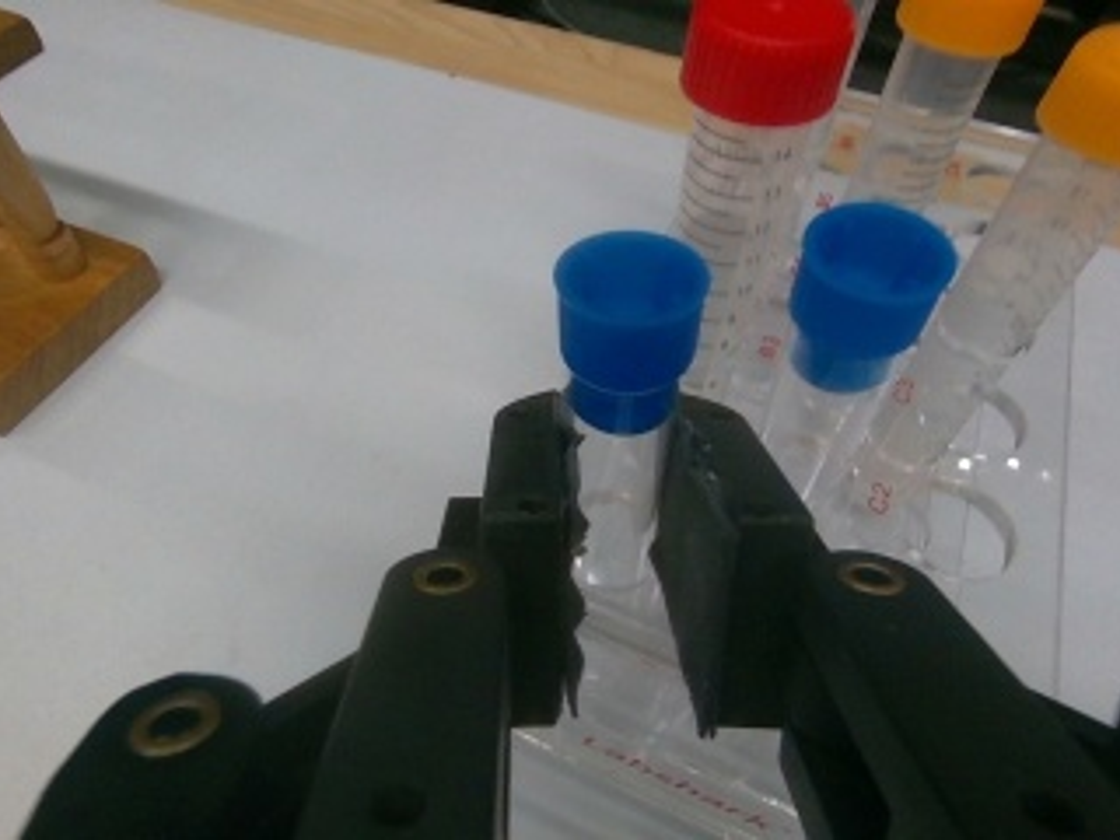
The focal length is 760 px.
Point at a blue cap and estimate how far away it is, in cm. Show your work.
Location: (628, 271)
Edges: (631, 232), (631, 432)
Apparent size = 432 - 232 = 200 px
Actual size ≈ 2.0 cm
Depth = focal length × actual size / apparent size = 760 × 2.0 / 200 = 7.6 cm
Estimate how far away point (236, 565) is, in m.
0.187
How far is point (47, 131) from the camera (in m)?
0.298
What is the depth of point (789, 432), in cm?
9.2
